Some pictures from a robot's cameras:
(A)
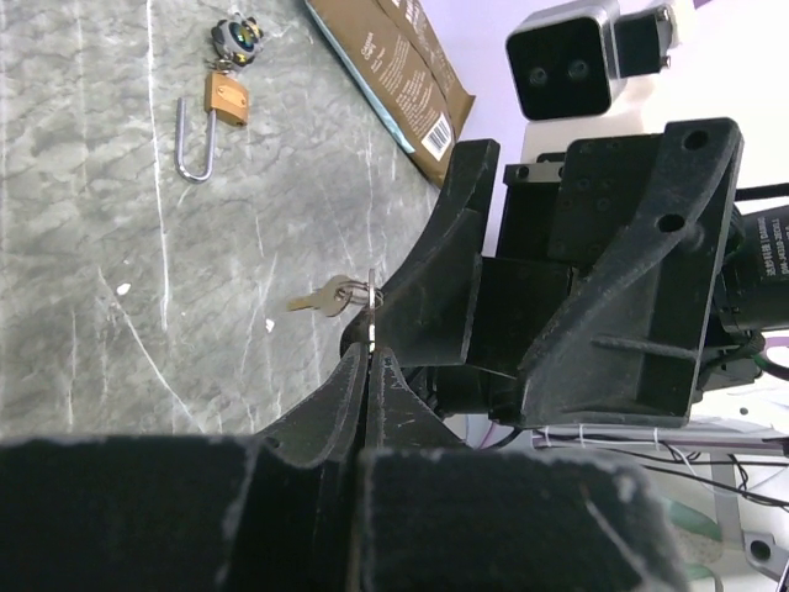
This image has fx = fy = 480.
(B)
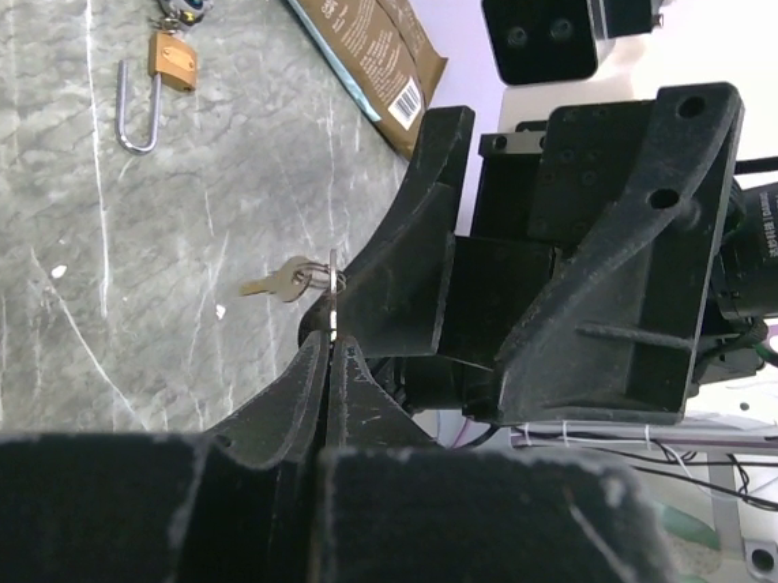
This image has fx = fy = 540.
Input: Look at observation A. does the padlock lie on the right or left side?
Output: left
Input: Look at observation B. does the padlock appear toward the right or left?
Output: left
